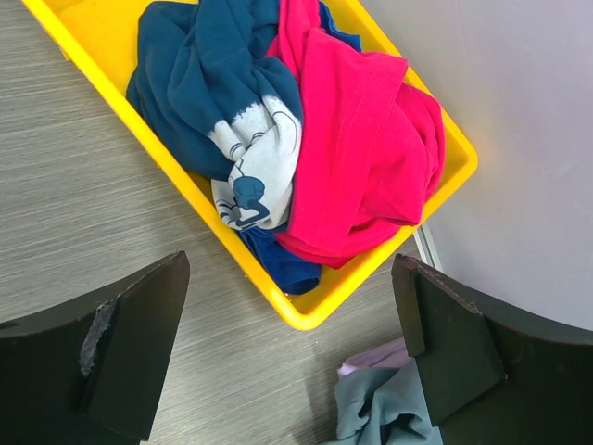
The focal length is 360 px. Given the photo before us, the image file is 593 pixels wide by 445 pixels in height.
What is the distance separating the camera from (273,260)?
321 millimetres

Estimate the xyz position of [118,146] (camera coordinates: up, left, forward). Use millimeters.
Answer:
(68, 162, 325)

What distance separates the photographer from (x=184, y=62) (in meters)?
0.276

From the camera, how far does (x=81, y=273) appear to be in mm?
299

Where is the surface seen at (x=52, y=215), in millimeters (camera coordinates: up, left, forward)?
(5, 206, 301)

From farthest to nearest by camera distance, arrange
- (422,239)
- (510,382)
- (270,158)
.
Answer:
(422,239), (270,158), (510,382)

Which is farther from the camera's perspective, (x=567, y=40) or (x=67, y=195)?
(x=67, y=195)

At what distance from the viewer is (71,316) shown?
0.274 ft

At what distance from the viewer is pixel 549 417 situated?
0.209 feet

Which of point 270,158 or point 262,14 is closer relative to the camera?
point 270,158

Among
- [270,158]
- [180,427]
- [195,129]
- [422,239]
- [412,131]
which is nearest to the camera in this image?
[270,158]

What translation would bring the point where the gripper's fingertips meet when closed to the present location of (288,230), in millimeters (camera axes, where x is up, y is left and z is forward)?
(12, 4, 114)

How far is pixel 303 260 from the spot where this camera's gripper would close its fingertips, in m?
0.169

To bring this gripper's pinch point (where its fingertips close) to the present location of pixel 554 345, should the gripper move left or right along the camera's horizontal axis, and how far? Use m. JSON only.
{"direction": "right", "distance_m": 0.046}

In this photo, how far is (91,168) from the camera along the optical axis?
1.037 feet

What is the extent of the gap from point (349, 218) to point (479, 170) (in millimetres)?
177

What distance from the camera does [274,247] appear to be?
321 millimetres

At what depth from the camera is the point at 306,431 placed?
32.4cm

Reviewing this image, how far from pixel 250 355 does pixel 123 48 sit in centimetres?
30.7

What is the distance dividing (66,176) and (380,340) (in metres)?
0.326

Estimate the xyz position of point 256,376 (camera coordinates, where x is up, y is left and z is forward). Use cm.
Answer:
(-13.8, 3.7, 32.1)

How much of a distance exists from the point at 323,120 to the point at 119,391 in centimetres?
21.2

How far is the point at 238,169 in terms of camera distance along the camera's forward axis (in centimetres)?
23.2

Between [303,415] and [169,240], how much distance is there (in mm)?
199

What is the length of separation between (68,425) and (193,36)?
0.284m

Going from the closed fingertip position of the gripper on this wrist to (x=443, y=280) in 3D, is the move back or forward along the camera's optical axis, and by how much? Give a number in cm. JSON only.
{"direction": "back", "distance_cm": 3.5}
